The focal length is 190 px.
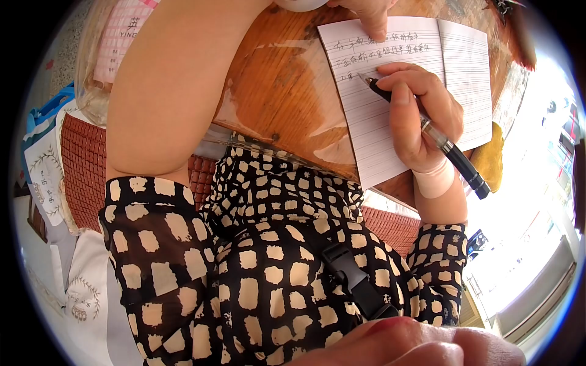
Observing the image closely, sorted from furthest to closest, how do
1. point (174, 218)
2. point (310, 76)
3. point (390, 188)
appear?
point (390, 188), point (310, 76), point (174, 218)

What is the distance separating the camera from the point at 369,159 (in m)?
0.20

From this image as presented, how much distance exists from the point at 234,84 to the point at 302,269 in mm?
182

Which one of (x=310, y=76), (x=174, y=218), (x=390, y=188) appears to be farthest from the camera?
(x=390, y=188)

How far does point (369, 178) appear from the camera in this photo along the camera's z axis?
0.22 m

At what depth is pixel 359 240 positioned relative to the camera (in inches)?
8.39

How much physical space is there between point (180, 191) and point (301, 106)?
12.9 centimetres

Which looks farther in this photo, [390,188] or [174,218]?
[390,188]

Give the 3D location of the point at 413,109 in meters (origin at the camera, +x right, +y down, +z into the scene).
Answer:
(0.076, -0.051, 0.100)

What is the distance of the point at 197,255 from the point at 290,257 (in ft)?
0.29

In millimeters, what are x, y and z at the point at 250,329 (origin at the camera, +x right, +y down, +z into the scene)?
(-40, 117, 116)

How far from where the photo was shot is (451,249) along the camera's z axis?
0.636 ft

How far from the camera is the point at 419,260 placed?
219 millimetres

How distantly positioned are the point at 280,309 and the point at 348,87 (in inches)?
8.16

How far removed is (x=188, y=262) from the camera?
112 mm

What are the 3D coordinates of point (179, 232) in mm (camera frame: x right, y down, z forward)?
(-88, 34, 115)

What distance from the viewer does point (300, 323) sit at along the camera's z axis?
0.12 meters

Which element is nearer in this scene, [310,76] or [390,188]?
[310,76]

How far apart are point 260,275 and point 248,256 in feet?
0.07

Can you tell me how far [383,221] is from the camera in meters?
0.68

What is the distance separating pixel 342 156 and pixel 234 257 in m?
0.15

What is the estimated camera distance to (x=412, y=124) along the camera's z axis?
0.340 ft
